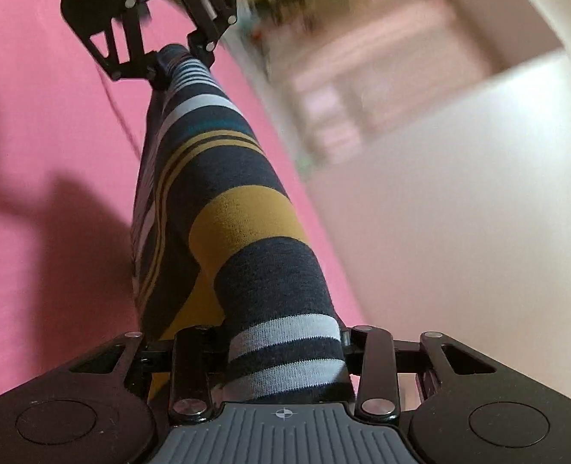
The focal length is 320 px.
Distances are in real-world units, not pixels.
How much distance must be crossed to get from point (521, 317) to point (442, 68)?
1.808 m

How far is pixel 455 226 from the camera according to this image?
133.7cm

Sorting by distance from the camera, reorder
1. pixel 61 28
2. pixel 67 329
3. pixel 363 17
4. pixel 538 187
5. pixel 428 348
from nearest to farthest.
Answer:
pixel 428 348 < pixel 67 329 < pixel 61 28 < pixel 538 187 < pixel 363 17

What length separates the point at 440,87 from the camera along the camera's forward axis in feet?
6.555

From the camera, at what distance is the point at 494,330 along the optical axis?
1.294m

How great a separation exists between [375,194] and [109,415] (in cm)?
148.5

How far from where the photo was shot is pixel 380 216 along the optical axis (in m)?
1.448

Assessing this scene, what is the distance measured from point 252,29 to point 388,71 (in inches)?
44.62

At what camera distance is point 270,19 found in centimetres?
221.1

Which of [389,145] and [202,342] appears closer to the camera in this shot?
[202,342]

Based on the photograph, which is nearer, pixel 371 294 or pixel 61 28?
pixel 61 28

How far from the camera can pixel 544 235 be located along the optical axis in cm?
117.5

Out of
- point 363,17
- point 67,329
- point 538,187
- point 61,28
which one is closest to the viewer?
point 67,329

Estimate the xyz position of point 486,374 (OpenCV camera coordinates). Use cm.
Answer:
(4.8, 3.4, 6.0)

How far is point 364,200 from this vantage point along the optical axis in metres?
1.467

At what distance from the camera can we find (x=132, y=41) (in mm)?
159

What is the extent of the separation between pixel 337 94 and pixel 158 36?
173.9 centimetres

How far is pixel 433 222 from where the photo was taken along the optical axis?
1.372 meters

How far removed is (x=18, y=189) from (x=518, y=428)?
1.289ft

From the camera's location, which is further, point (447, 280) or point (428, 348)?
point (447, 280)

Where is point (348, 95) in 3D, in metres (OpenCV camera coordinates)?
(0.468, -1.023, 2.217)

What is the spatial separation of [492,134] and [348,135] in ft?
3.712

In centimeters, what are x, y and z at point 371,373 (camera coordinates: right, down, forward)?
(2.0, 3.3, 6.9)
